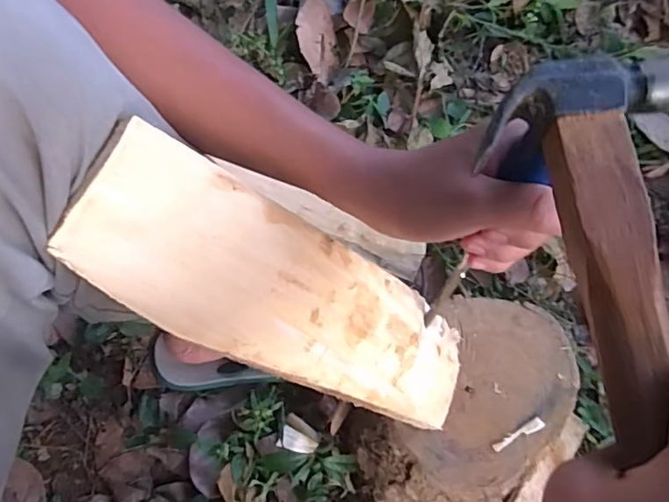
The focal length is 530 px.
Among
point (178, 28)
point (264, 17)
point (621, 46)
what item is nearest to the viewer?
point (178, 28)

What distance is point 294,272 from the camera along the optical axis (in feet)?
1.021

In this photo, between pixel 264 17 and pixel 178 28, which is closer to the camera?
pixel 178 28

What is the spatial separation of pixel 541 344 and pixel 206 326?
36.2cm

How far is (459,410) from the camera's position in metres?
0.492

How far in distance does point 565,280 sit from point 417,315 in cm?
35.4

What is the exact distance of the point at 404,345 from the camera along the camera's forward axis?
393 millimetres

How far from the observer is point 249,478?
549mm

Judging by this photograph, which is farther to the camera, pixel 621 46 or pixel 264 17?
pixel 621 46

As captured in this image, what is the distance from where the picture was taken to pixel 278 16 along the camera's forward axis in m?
0.746

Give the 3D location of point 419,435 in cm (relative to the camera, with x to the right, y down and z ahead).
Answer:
(7.8, 17.0, 48.1)

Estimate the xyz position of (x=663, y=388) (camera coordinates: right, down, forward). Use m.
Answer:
(0.116, 0.049, 0.185)

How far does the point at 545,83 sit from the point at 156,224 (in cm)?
18.2

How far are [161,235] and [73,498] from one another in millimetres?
439

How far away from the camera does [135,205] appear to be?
242 millimetres

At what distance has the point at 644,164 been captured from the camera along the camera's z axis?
74.9cm

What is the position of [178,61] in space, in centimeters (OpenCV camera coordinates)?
(-8.5, -10.3, 28.7)

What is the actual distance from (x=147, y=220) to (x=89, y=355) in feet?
1.333

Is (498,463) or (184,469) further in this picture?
(184,469)

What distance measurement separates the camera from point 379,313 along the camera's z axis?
0.372 metres

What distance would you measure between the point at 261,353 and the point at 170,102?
15.0cm

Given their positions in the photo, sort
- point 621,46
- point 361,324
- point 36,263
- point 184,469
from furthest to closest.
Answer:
point 621,46 → point 184,469 → point 361,324 → point 36,263

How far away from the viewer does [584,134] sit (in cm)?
21.1
